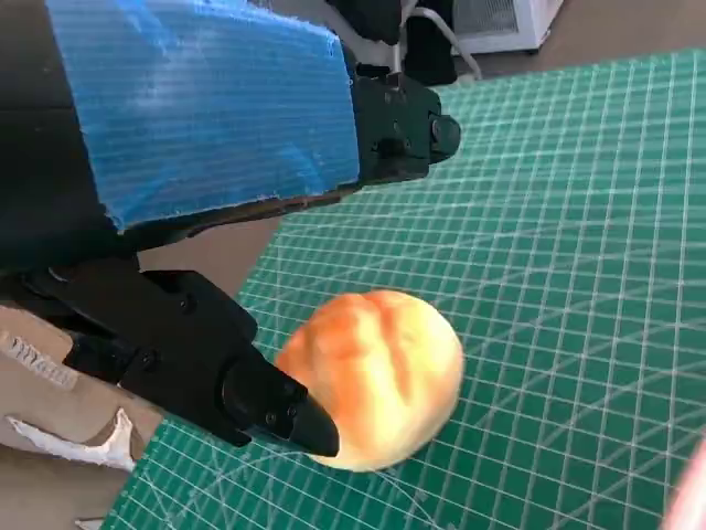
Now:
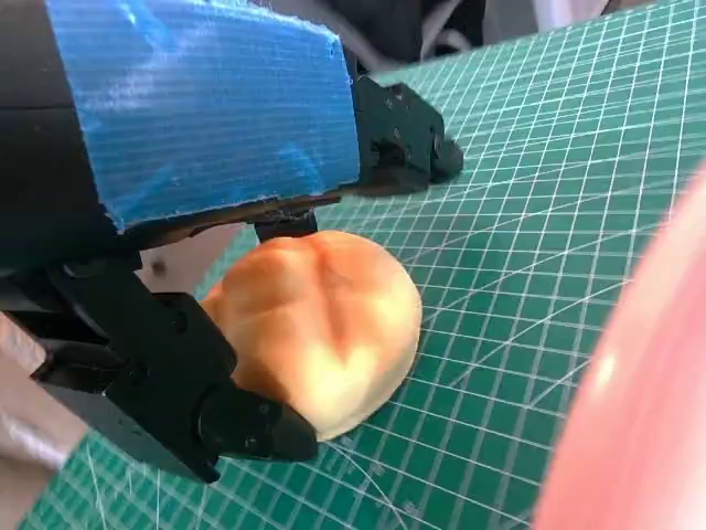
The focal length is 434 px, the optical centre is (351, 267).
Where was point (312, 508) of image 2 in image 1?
[370, 527]
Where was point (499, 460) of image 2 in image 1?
[520, 490]
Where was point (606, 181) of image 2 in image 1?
[597, 244]
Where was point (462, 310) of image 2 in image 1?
[481, 357]
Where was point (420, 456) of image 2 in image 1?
[457, 485]
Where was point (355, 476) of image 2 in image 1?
[403, 501]
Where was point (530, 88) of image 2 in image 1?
[527, 135]
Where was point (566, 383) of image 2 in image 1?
[571, 428]
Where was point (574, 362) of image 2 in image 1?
[576, 410]
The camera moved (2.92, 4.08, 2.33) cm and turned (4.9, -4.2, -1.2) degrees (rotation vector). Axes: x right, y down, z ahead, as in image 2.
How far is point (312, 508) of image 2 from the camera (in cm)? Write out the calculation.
In image 1: (370, 527)
Lens distortion: small
Without the rotation = (370, 527) rotated by (-4.9, 4.2, 1.2) degrees = (398, 583)
Disparity in x = 398 - 312 = 86 px
Pixels from centre = 398 - 351 = 47 px
Depth = (focal length · move right - pixels from centre · move ahead) / disparity = (434 · 2.92 - 47 · 2.33) / 86 = (1267.28 - 109.51) / 86 = 1157.77 / 86 = 13.5 cm
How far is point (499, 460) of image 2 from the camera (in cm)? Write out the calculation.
In image 1: (520, 490)
Lens distortion: small
Without the rotation = (520, 490) rotated by (-4.9, 4.2, 1.2) degrees = (562, 552)
Disparity in y = 552 - 460 = 92 px
Pixels from centre = 552 - 267 = 285 px
Depth = (focal length · move down - pixels from centre · move ahead) / disparity = (434 · 4.08 - 285 · 2.33) / 92 = (1770.72 - 664.05) / 92 = 1106.67 / 92 = 12.0 cm
